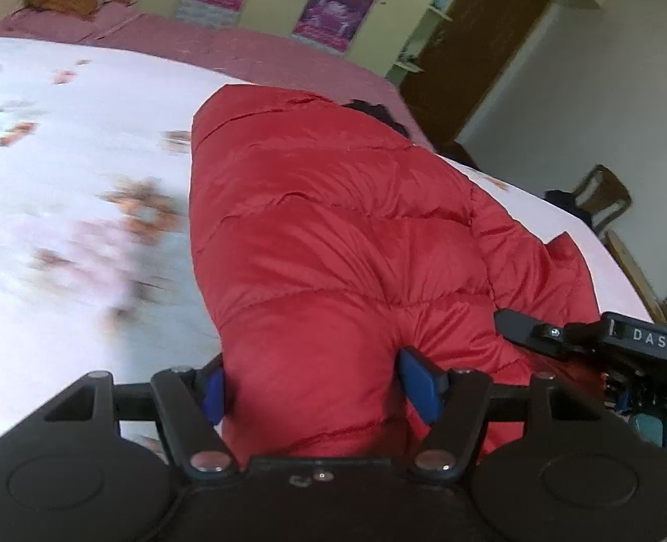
Find the distance between the spot at 388,286 and the white floral bed sheet at 26,181. [feet] Digits only.
1.0
Please estimate how far the brown door at 486,33 lies from the red quilted puffer jacket at 333,242. [feet] Digits only.
10.8
Give me the range from the camera to the white floral bed sheet at 26,181. [feet] Digits only.
0.8
